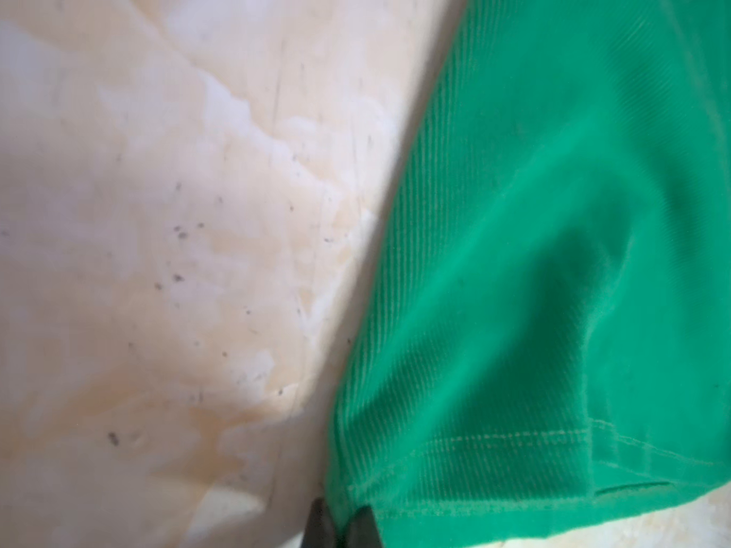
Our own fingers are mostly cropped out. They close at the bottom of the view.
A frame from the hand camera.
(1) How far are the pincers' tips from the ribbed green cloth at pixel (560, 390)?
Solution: 7.6 cm.
